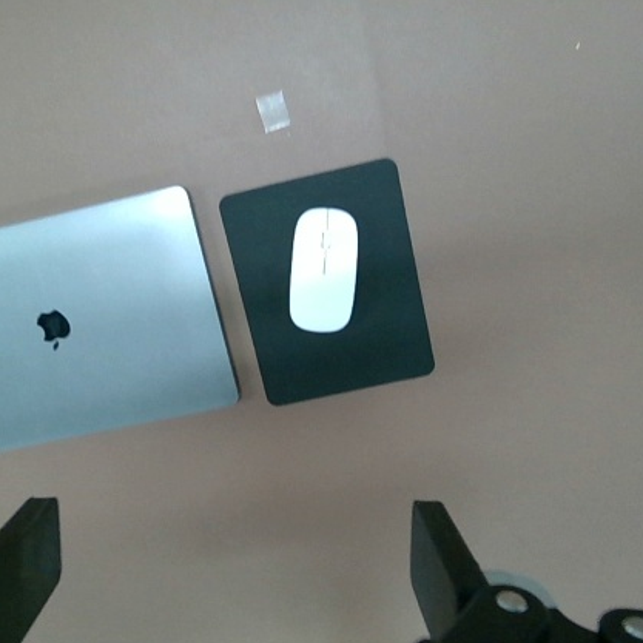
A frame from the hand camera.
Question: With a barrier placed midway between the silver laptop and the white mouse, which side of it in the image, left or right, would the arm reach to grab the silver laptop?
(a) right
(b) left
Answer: b

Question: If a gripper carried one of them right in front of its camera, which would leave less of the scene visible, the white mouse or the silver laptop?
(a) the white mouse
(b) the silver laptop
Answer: b

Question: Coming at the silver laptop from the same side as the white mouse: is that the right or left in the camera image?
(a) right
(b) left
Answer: a

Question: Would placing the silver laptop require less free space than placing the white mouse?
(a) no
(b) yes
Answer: a

